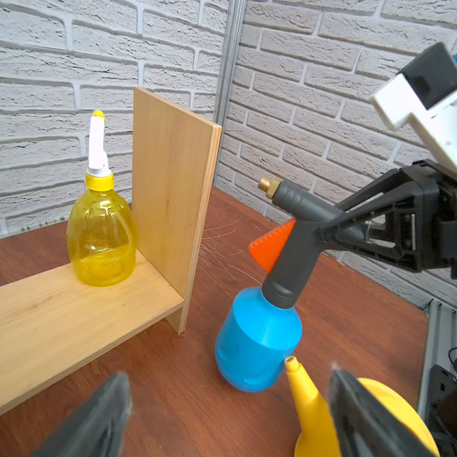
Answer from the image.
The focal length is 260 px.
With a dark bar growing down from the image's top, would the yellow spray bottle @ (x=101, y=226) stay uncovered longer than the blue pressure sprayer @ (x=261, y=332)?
no

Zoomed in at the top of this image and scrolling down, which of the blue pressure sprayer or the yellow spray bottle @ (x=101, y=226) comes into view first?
the yellow spray bottle

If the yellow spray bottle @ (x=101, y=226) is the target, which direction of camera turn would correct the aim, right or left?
left

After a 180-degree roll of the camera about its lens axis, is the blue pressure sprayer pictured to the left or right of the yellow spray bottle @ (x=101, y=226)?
left

